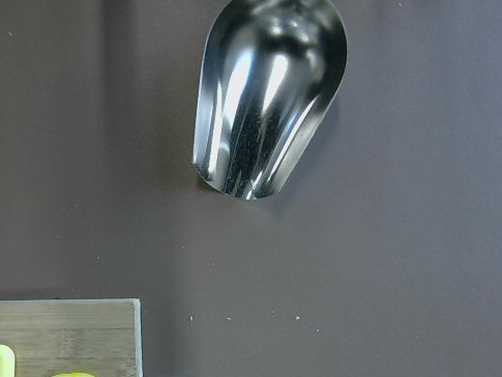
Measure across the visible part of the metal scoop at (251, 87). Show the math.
True size ≈ 9.2 cm
Endpoints: (200, 78), (331, 103)
Size in the image = √((331 − 200)² + (103 − 78)²) = 133 px
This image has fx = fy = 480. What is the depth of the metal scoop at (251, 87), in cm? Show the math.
Depth = focal length × true size ÷ size in the image = 480 × 9.2 ÷ 133 = 33.2 cm
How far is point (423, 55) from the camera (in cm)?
35.5
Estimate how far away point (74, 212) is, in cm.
37.6
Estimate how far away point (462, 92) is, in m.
0.353
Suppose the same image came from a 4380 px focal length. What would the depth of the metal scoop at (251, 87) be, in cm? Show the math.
Depth = focal length × true size ÷ size in the image = 4380 × 9.2 ÷ 133 = 303.0 cm
